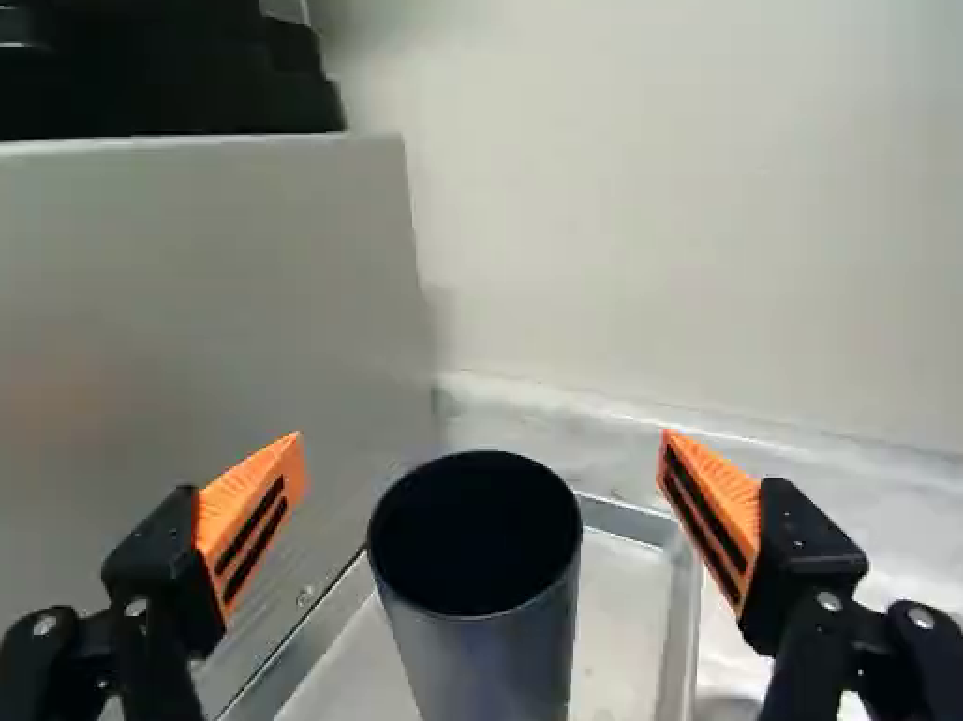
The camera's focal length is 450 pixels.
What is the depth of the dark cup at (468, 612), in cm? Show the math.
Physical size ≈ 7.1 cm
Endpoints: (386, 612), (576, 612)
Size in the image = 576 - 386 = 190 px
Distance = focal length · physical size / size in the image = 450 · 7.1 / 190 = 16.8 cm
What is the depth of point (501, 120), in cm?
36.2
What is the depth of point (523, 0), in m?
0.323
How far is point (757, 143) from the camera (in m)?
0.296
